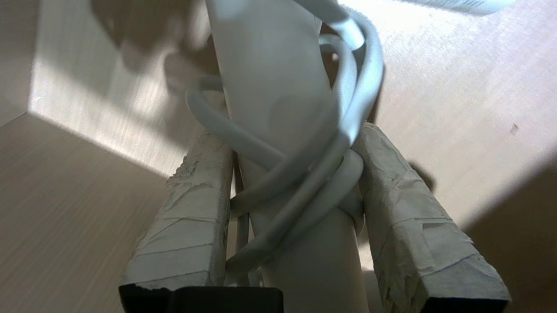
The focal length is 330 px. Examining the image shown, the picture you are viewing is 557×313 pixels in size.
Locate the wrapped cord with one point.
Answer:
(306, 168)

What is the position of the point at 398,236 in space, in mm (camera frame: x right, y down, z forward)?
(29, 19, 81)

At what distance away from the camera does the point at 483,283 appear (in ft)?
0.230

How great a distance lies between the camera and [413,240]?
0.078 m

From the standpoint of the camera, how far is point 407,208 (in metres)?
0.086

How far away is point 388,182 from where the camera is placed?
0.094m

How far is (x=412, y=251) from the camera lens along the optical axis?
2.96 inches

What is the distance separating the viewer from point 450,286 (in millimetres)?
69

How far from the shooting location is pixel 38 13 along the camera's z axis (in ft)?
0.487

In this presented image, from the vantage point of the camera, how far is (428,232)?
0.080 m
